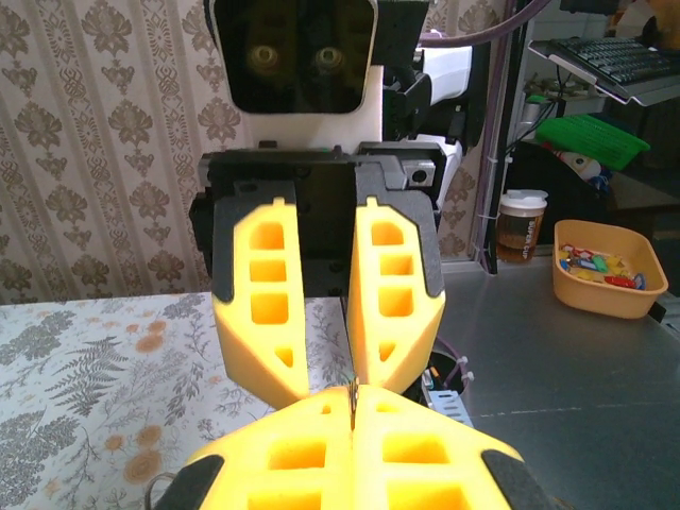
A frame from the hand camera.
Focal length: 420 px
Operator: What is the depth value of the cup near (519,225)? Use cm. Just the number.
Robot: 79
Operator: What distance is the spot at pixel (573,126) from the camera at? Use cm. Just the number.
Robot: 126
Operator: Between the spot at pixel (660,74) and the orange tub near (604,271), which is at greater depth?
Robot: orange tub near (604,271)
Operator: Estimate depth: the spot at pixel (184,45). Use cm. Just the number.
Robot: 62
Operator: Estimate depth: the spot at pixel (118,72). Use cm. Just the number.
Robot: 63
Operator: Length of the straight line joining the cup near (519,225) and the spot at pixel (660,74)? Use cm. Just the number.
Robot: 31
